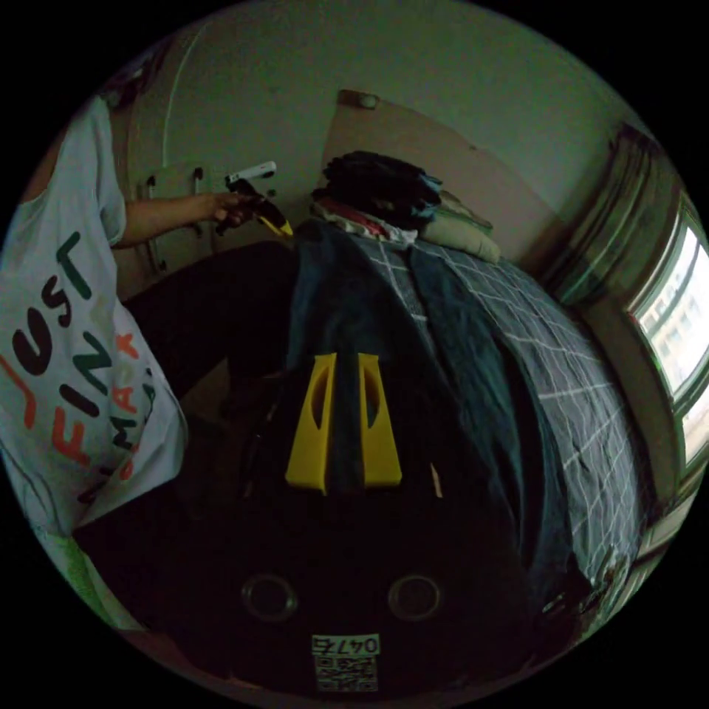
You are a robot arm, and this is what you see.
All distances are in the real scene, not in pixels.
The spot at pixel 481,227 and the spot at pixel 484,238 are 3.9 in apart.
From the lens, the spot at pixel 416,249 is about 39.7 in away.
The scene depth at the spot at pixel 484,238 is 49.8 in.
